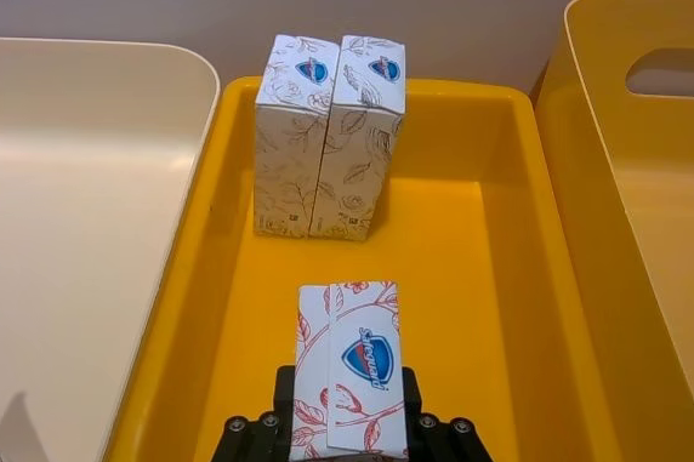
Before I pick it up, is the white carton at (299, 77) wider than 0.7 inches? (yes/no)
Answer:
yes
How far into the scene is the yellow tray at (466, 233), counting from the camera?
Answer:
12 inches
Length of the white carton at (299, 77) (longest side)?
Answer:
4 inches
